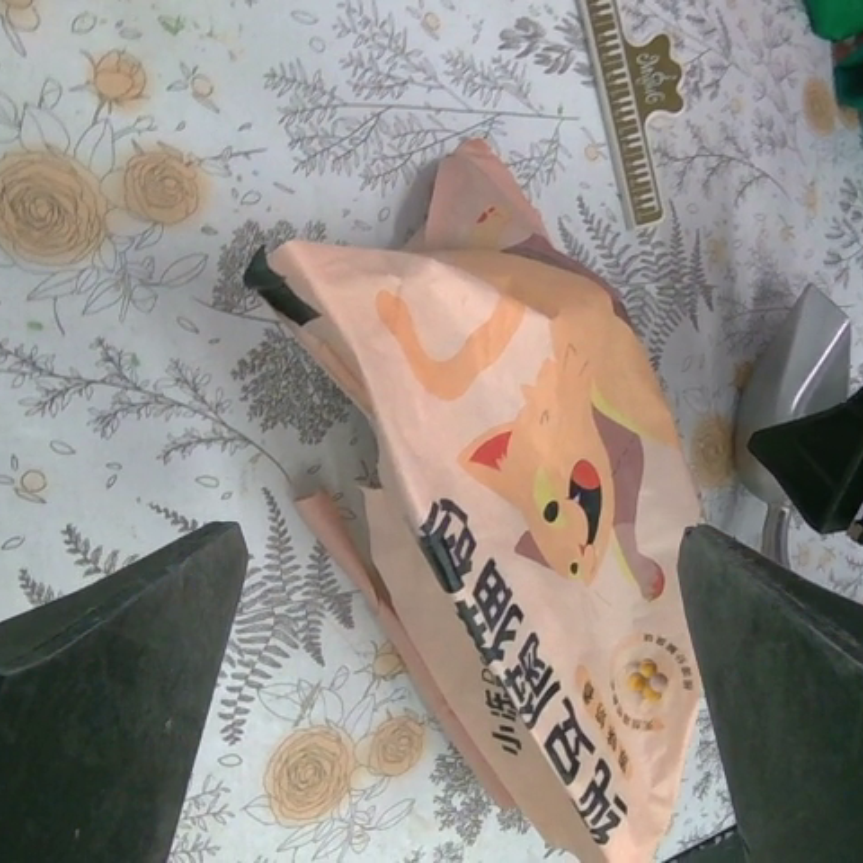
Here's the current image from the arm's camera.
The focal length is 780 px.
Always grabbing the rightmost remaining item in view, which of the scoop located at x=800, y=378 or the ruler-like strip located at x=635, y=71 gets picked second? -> The ruler-like strip
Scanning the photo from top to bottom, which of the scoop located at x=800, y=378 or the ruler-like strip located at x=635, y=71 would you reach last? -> The scoop
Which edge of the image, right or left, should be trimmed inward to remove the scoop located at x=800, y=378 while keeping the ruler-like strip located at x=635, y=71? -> Right
